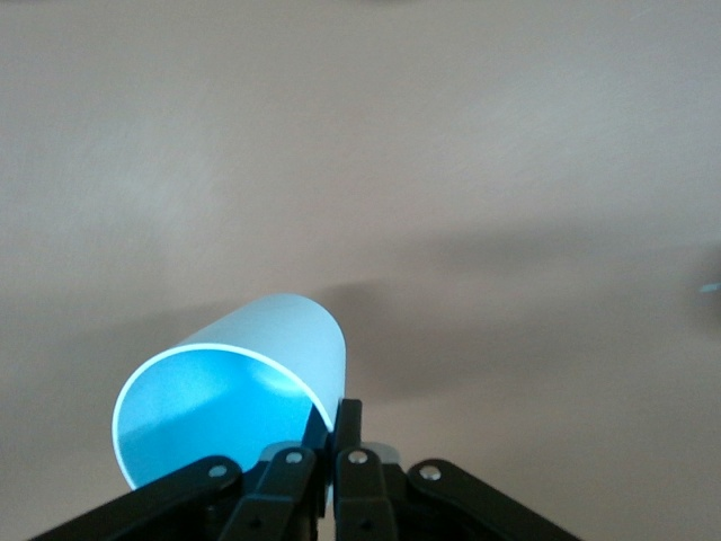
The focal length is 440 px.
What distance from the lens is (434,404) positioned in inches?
12.59

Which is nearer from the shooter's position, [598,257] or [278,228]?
[278,228]

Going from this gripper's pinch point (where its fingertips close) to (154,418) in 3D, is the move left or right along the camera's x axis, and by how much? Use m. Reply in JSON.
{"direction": "left", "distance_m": 0.069}

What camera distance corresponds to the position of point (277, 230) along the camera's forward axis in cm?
29.2

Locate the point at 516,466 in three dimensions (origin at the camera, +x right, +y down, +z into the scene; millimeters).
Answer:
(117, 146, 333)

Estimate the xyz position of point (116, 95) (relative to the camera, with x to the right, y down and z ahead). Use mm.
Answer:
(-155, -113, 272)

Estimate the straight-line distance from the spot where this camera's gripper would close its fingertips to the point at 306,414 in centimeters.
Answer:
5.4

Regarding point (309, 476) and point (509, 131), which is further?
point (509, 131)

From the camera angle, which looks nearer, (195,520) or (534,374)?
(195,520)

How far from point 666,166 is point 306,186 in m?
0.26

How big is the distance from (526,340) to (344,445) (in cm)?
22.8

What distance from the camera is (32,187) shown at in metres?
0.27

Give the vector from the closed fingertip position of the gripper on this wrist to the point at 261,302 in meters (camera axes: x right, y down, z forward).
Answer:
(-0.040, -0.049, 0.049)

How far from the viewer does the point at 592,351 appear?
1.069ft

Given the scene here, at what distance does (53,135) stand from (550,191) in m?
0.33

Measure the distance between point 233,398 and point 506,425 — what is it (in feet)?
0.70

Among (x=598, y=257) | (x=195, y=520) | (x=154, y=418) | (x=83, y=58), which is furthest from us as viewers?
(x=598, y=257)

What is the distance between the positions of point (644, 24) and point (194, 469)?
373mm

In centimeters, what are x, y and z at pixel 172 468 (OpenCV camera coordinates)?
(-7.3, 7.3, 16.5)

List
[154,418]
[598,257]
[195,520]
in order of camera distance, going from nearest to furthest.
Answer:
[195,520], [154,418], [598,257]

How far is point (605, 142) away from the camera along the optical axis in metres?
0.30

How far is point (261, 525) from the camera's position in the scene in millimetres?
88

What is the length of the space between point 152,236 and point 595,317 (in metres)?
0.32

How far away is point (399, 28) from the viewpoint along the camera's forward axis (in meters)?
0.28

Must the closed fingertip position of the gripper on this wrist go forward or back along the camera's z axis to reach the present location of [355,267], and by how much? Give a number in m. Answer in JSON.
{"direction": "forward", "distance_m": 0.136}

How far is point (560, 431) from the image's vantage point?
0.33m

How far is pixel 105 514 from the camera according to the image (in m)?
0.10
